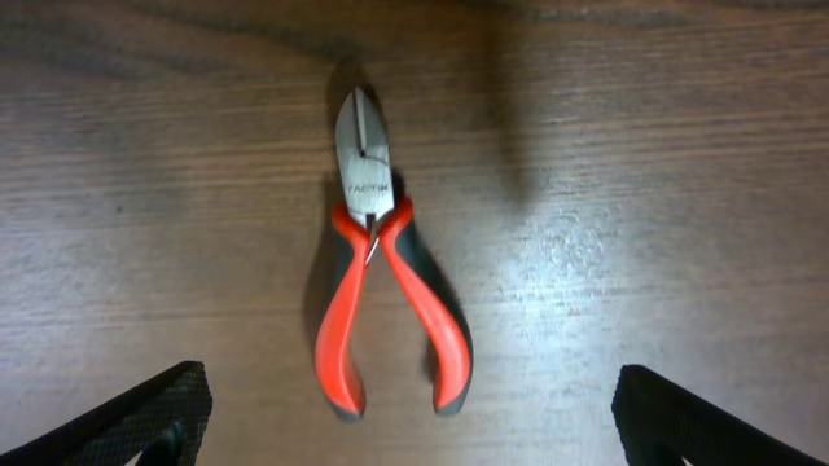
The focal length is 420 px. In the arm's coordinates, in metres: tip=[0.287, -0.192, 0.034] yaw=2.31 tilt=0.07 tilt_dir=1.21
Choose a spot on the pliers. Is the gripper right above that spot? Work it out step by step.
Pliers: pixel (369, 220)
Where the gripper would land: (407, 307)
Offset right in the picture ≈ -0.010 m
Offset up in the picture ≈ 0.026 m
Picture right, in the arm's axes = (cos(yaw), sin(yaw)) = (cos(2.31), sin(2.31)) = (-0.674, 0.739)
Picture up, in the arm's axes = (-sin(yaw), cos(yaw)) = (-0.739, -0.674)
Move = offset right × picture right + offset up × picture up = -0.010 × (-0.674, 0.739) + 0.026 × (-0.739, -0.674) = (-0.012, -0.025) m
Target = tip + move = (0.287, -0.192) + (-0.012, -0.025) = (0.275, -0.217) m
Length of the move = √((-0.012)² + (-0.025)²) = 0.028 m
Lined up (within 0.02 m)? 0.028 ≥ 0.02, so no
